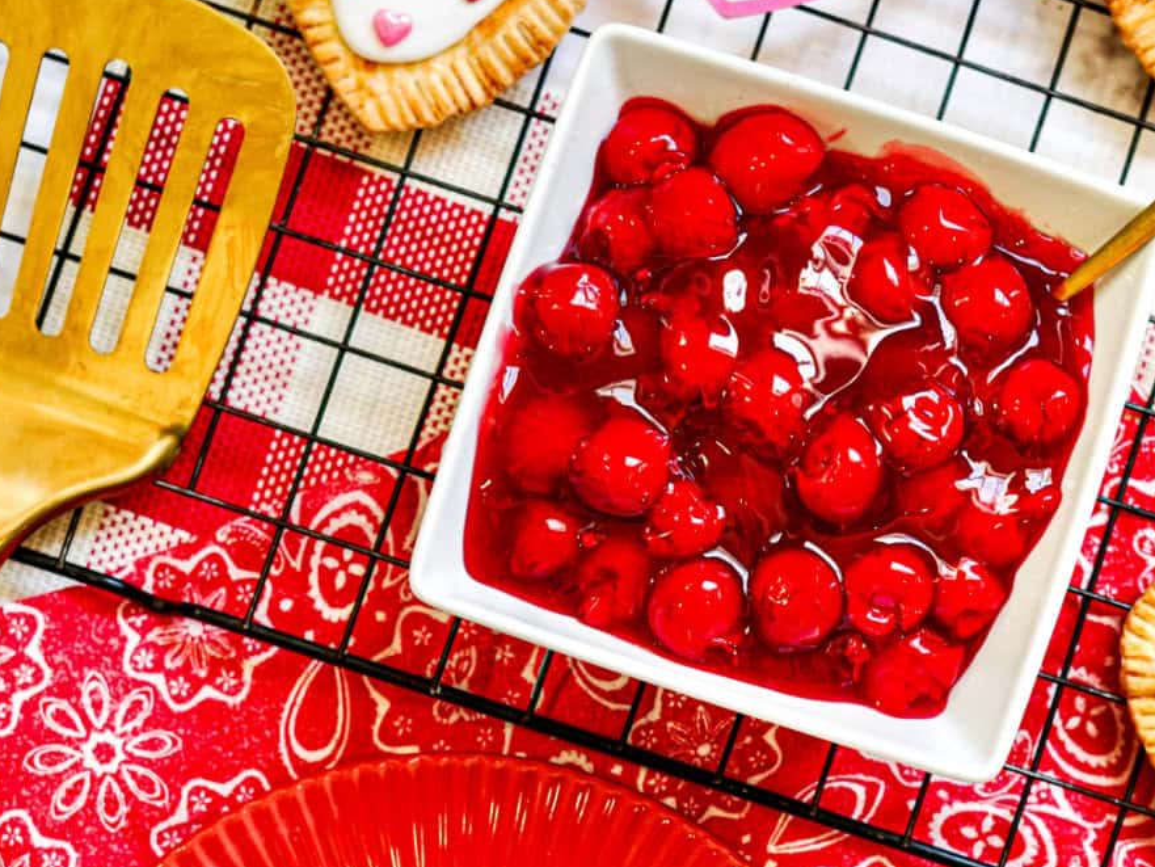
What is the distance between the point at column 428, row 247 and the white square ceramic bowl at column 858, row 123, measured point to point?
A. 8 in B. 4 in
B. 4 in
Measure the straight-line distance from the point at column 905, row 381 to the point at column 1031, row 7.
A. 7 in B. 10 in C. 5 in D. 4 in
C. 5 in
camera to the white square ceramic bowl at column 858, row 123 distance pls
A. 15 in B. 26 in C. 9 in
B. 26 in
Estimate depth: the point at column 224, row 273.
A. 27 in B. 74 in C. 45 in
A. 27 in
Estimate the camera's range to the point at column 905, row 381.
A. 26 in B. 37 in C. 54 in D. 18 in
A. 26 in
